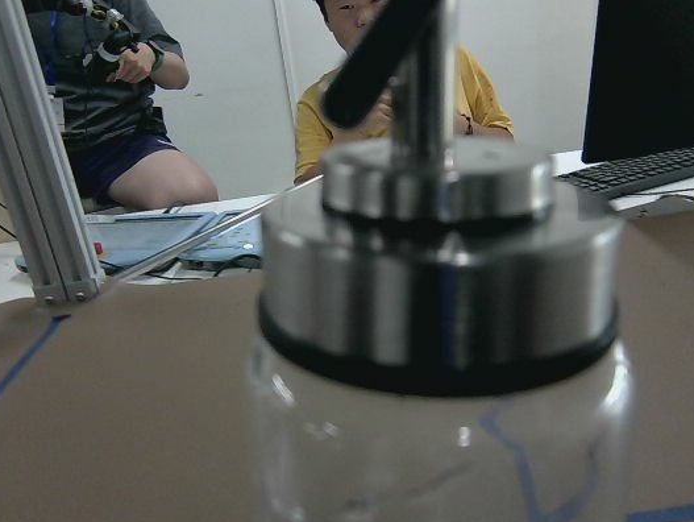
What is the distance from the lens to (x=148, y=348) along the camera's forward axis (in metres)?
0.549

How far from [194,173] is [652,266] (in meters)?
1.187

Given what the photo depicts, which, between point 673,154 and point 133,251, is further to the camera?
point 673,154

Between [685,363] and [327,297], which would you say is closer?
[327,297]

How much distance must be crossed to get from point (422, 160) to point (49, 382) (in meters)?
0.396

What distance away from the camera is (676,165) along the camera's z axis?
42.61 inches

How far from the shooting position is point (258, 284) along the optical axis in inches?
25.42

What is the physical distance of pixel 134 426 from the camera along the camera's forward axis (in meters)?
0.445

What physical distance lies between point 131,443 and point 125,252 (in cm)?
65.6

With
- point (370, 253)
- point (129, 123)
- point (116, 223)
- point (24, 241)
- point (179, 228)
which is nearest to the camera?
point (370, 253)

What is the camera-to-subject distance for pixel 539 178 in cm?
36.4

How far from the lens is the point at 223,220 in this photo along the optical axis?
1123 millimetres

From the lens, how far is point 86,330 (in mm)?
601

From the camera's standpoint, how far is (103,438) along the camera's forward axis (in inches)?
17.21

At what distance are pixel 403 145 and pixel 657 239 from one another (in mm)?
430

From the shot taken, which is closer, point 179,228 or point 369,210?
point 369,210

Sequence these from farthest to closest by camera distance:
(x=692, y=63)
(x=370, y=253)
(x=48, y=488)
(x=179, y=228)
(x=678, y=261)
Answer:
1. (x=179, y=228)
2. (x=692, y=63)
3. (x=678, y=261)
4. (x=48, y=488)
5. (x=370, y=253)

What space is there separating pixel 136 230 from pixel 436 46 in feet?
3.181

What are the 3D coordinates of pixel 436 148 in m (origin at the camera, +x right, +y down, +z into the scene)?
(0.043, -0.054, 0.289)

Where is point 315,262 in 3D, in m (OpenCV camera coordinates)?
(-0.014, 0.001, 0.279)

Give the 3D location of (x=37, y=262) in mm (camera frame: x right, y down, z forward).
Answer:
(-318, 2, 637)

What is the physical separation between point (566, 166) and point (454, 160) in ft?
3.300

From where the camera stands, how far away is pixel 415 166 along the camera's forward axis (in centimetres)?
28.1
